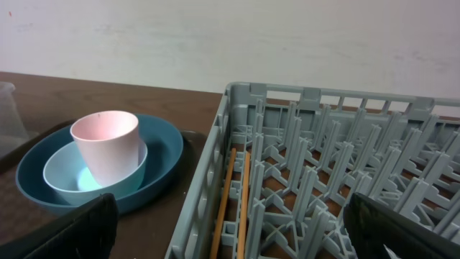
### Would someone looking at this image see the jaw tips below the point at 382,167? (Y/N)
Y.

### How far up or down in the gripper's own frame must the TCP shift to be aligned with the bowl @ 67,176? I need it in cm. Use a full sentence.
The TCP, moving up or down in the gripper's own frame to center on the bowl @ 67,176, needs to go 11.2 centimeters down.

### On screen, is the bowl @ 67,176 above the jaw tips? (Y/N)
Y.

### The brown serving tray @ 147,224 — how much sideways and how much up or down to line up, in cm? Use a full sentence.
For the TCP to aim directly at the brown serving tray @ 147,224, the required in-plane correction is 9.5 centimeters left and 14.4 centimeters down.

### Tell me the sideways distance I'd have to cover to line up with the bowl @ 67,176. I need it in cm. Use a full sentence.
With respect to the gripper tips, the lateral displacement of the bowl @ 67,176 is 21.2 centimeters left.

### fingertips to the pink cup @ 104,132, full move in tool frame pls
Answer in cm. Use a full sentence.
The hand-frame displacement from the fingertips to the pink cup @ 104,132 is 16.8 centimeters left, 6.4 centimeters down and 21.0 centimeters forward.

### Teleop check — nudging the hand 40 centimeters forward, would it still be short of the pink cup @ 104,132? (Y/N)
N.

